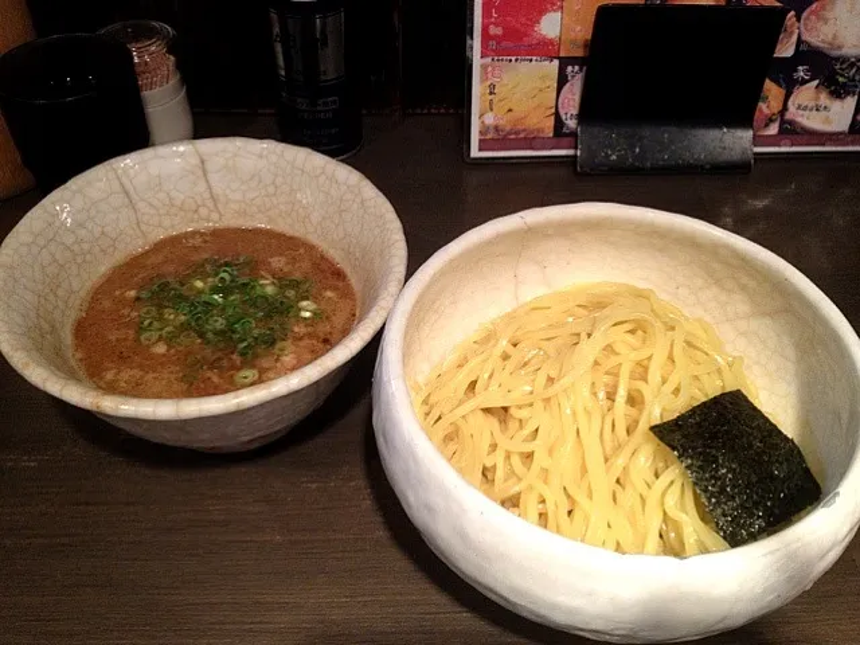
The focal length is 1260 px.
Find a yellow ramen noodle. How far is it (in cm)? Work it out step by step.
Location: (582, 414)
Edge pixels: (432, 371), (754, 401)
Size in the image = √((754 − 432)² + (401 − 371)²) = 323 px
Physical size ≈ 14.2 cm
Distance = focal length × physical size ÷ size in the image = 1260 × 14.2 ÷ 323 = 55.4 cm
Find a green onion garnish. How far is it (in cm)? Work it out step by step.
Location: (225, 308)
Edge pixels: (140, 309), (319, 308)
Size in the image = √((319 − 140)² + (309 − 308)²) = 179 px
Physical size ≈ 8.9 cm
Distance = focal length × physical size ÷ size in the image = 1260 × 8.9 ÷ 179 = 62.6 cm
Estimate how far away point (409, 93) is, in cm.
82.4
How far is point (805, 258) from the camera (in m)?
0.718
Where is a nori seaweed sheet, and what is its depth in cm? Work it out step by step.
Location: (741, 465)
Edge pixels: (688, 410), (789, 519)
Size in the image = √((789 − 688)² + (519 − 410)²) = 149 px
Physical size ≈ 6.1 cm
Distance = focal length × physical size ÷ size in the image = 1260 × 6.1 ÷ 149 = 51.6 cm
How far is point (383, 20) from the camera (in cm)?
77.3
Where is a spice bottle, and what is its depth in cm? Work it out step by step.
Location: (157, 78)
Edge pixels: (137, 20), (179, 140)
Size in the image = √((179 − 137)² + (140 − 20)²) = 127 px
Physical size ≈ 7.6 cm
Distance = focal length × physical size ÷ size in the image = 1260 × 7.6 ÷ 127 = 75.4 cm
